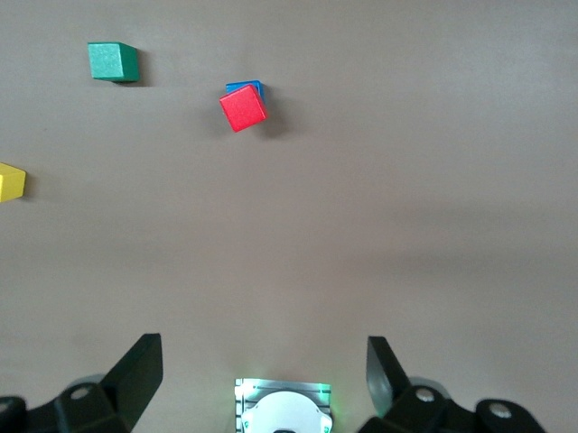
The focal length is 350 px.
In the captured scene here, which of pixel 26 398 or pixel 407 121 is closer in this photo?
pixel 407 121

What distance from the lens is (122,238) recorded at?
63.5 centimetres

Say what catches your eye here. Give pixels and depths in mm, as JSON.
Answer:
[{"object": "blue cube", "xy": [258, 87], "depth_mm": 507}]

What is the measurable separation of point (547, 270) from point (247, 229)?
53.8 cm

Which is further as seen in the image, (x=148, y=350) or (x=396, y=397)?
(x=148, y=350)

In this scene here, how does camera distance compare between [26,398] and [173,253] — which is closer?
[173,253]

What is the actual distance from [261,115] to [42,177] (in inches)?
16.59

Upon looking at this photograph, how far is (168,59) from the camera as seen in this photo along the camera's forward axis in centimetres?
54.5

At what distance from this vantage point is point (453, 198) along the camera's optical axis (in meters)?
0.586

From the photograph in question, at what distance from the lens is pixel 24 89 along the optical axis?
568mm

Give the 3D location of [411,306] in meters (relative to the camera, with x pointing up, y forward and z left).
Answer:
(-0.164, 0.647, -0.223)

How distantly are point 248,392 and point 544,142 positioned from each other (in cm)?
71.1

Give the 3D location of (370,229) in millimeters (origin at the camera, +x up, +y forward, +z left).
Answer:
(-20, 609, -138)

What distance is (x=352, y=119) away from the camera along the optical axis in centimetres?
55.8

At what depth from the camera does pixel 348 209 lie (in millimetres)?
600

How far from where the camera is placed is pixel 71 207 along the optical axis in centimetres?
62.2

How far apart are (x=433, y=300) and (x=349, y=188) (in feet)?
0.873

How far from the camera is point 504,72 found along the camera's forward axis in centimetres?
52.9
